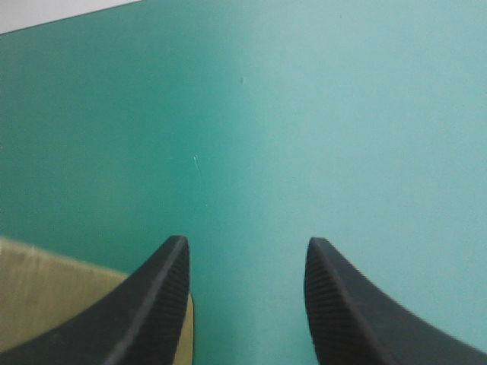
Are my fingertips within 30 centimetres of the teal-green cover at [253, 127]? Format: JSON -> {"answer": true}
